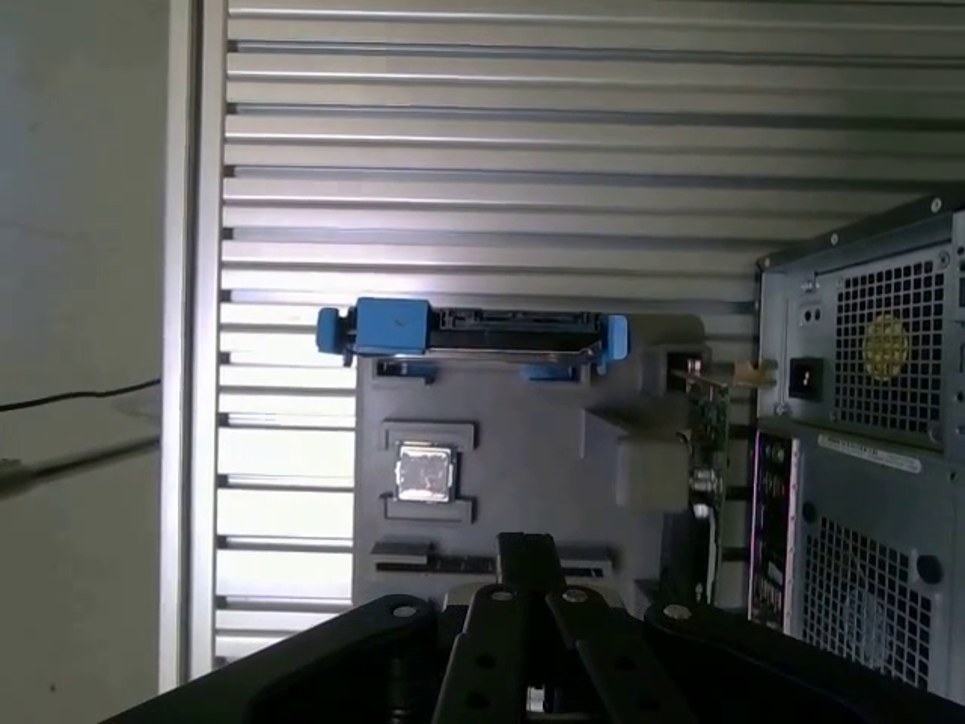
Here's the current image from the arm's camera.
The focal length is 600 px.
how wide would u say the small silver chip is
Answer: approx. 35 millimetres
How far is the small silver chip from me, looking through this camera?
Answer: approx. 359 millimetres
